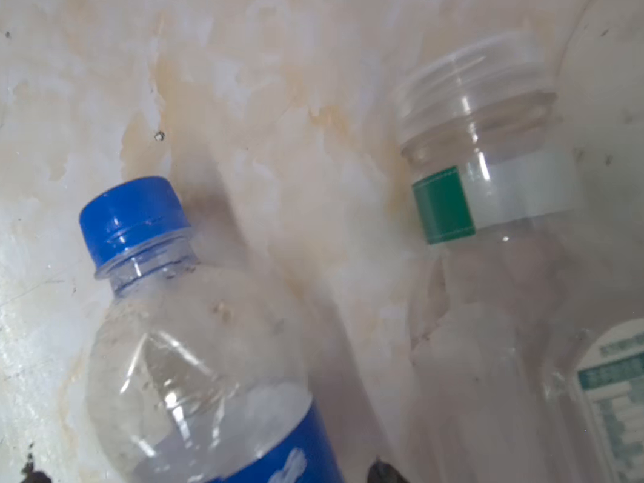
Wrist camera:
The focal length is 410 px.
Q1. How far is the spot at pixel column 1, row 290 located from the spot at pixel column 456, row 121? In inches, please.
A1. ~6.0 in

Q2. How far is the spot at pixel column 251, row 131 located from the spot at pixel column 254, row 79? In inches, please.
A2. ~0.7 in

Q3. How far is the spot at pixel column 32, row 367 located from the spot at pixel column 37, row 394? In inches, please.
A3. ~0.4 in

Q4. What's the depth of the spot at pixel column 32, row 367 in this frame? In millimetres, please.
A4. Estimated at 121 mm.

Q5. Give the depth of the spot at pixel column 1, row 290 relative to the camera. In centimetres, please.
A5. The camera is 12.0 cm from the spot at pixel column 1, row 290.

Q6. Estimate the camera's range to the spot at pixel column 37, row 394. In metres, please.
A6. 0.121 m or so.

